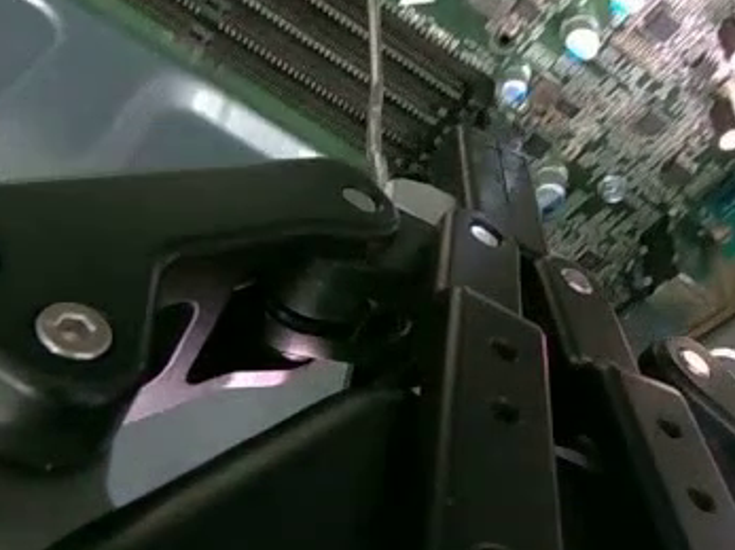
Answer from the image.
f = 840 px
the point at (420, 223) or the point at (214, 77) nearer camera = point at (420, 223)
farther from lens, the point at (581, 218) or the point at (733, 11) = point at (581, 218)
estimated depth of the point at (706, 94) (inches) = 8
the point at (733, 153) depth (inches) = 8
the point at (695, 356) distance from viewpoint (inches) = 5
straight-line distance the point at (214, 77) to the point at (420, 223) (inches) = 5
